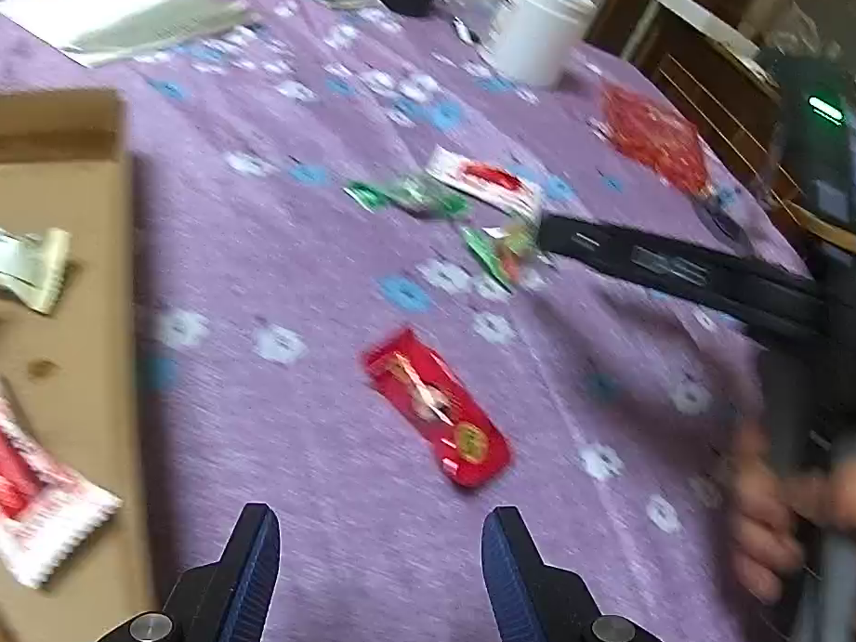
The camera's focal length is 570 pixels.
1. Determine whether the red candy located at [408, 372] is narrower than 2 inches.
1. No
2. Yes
2
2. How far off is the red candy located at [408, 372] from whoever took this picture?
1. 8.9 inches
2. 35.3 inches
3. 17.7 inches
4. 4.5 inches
1
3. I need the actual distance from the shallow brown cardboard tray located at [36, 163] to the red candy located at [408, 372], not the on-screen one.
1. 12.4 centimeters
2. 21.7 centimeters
2
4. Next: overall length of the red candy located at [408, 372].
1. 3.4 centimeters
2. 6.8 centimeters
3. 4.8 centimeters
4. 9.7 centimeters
2
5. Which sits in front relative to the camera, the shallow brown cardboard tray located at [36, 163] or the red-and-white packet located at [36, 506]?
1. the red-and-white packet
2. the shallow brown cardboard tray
1
